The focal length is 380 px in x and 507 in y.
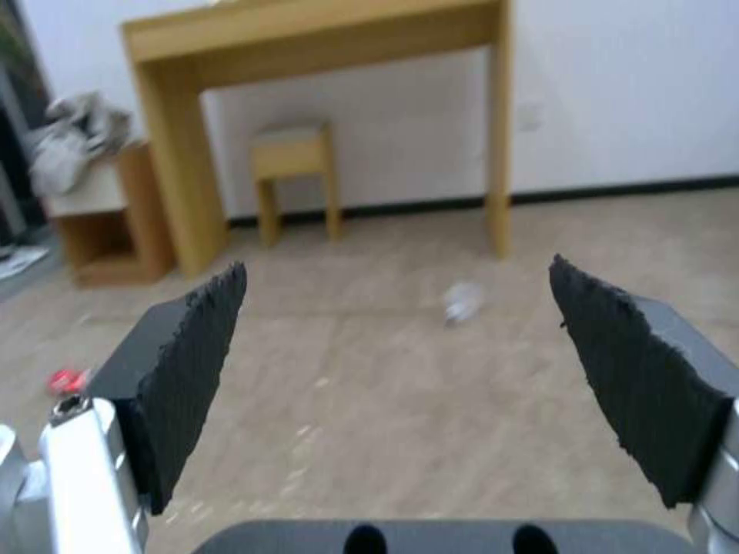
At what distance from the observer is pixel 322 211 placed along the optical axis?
2017mm

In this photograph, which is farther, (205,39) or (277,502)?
(205,39)

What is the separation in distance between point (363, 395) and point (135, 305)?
1.165m

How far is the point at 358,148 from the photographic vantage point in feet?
6.280

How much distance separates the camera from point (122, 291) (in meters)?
1.729

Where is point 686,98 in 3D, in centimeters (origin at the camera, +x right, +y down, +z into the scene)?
(133.0, -56.7, 157.6)

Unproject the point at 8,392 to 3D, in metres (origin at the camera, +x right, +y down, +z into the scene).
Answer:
(-1.176, 0.280, 1.216)

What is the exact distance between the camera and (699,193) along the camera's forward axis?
5.449ft

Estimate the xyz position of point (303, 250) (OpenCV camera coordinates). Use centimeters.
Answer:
(-32.0, -9.9, 179.7)

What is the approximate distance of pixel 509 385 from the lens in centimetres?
95.9

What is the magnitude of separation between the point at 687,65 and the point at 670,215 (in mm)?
470

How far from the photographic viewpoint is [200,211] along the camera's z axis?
5.986 ft

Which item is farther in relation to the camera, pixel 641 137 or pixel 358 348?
pixel 641 137

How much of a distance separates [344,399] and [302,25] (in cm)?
103.0

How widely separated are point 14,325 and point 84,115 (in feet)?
2.431

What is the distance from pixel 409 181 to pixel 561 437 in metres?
1.279

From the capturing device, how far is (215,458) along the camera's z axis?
90.4cm

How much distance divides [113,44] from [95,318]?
108.0 centimetres

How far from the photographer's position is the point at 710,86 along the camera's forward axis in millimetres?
1551

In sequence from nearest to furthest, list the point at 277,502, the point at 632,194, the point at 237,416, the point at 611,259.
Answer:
the point at 277,502 < the point at 237,416 < the point at 611,259 < the point at 632,194

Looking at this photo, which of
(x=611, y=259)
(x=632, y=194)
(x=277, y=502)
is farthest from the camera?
(x=632, y=194)

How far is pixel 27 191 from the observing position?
2.468 meters

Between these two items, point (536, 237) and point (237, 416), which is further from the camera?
point (536, 237)
